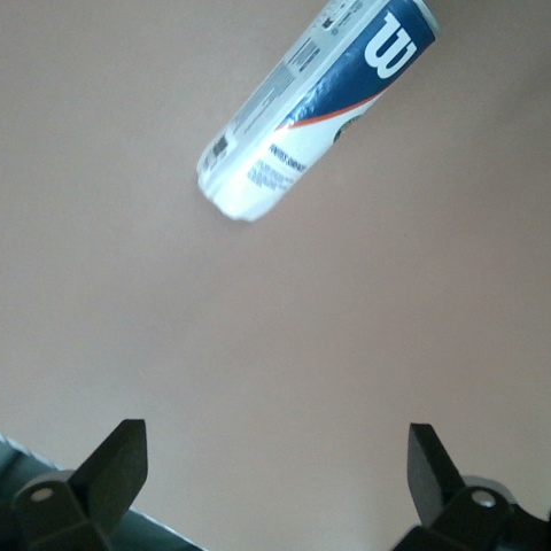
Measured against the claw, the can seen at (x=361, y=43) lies right.
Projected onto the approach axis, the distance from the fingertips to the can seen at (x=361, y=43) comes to 152 mm.
